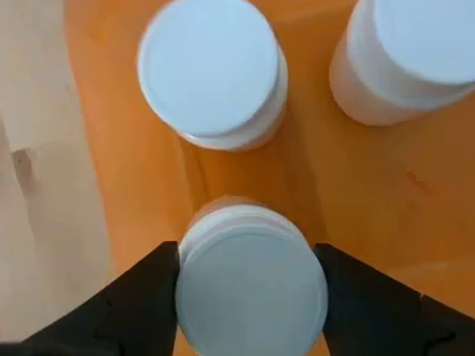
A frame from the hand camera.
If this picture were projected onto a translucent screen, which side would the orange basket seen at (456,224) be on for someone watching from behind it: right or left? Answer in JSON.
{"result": "left"}
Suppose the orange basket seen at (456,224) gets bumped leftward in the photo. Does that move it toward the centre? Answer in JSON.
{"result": "yes"}
